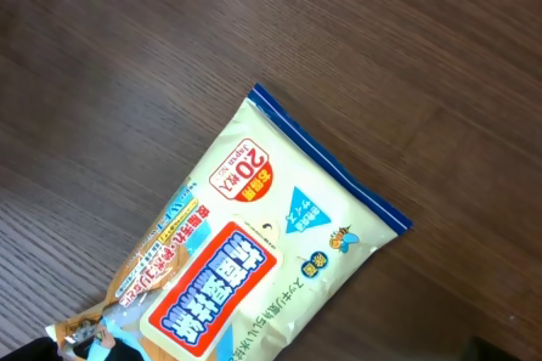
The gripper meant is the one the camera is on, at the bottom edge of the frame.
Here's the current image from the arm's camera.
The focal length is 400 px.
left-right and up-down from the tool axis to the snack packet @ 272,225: right: 1 centimeter, down: 4 centimeters
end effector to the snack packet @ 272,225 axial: 16 centimeters
